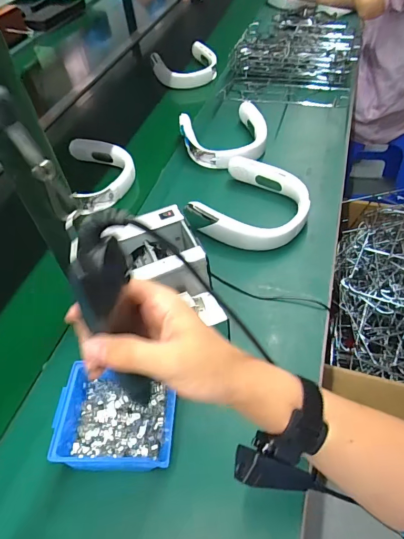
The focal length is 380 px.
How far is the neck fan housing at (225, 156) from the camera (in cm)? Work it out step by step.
Endpoints: (184, 145), (267, 128)
Real size ≈ 19.5 cm
Size in pixels = √((267 − 184)² + (145 − 128)²) = 85 px
Depth = focal length × real size ÷ size in pixels = 380 × 19.5 ÷ 85 = 87.2 cm
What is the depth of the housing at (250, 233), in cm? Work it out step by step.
Endpoints: (189, 202), (295, 237)
Real size ≈ 20.8 cm
Size in pixels = √((295 − 189)² + (237 − 202)²) = 112 px
Depth = focal length × real size ÷ size in pixels = 380 × 20.8 ÷ 112 = 70.6 cm
